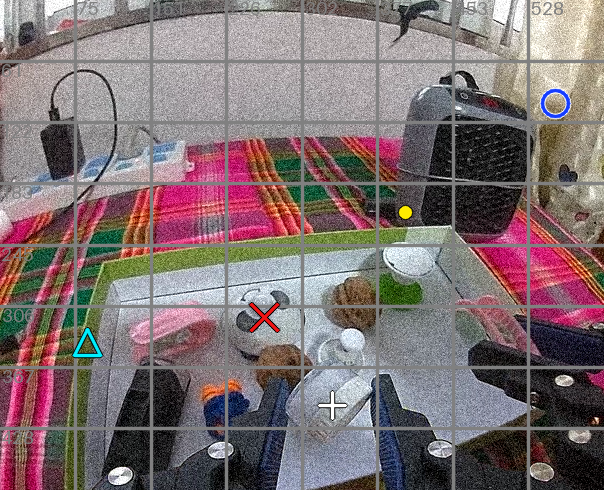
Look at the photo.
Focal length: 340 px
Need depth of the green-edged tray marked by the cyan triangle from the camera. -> 14.1 centimeters.
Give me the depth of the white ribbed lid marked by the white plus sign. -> 9.3 centimeters.
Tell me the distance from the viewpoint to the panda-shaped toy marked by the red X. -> 17.5 centimeters.
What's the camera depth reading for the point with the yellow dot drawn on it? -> 26.4 centimeters.
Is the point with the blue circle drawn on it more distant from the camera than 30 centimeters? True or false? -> True.
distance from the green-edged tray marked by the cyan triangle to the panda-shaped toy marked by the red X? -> 9.6 centimeters.
